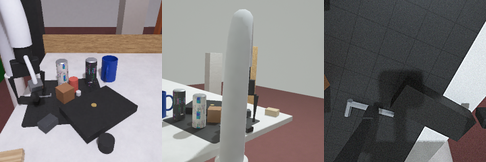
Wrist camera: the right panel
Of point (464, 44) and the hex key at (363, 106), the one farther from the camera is the hex key at (363, 106).
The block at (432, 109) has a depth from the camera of 5.8 inches.
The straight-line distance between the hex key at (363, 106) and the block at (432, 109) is 2.9 inches.
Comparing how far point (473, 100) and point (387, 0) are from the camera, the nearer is point (387, 0).
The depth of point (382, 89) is 6.3 inches.
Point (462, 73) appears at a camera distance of 5.8 inches.
